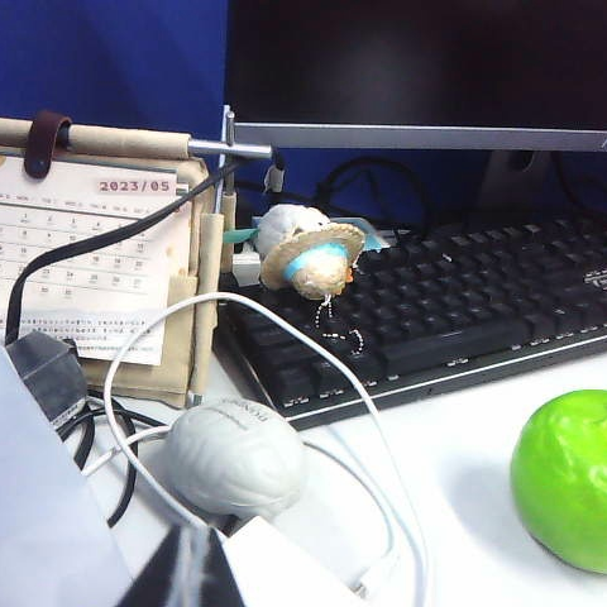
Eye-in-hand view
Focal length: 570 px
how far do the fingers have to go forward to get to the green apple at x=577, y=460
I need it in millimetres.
124mm
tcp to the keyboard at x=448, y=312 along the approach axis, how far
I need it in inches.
11.3in
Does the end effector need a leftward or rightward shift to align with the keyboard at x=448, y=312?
right
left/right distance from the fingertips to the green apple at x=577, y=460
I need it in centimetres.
right: 15.0cm
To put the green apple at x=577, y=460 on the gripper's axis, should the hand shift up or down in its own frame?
down
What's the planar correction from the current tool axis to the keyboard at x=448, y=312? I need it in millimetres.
right: 146mm and down: 121mm
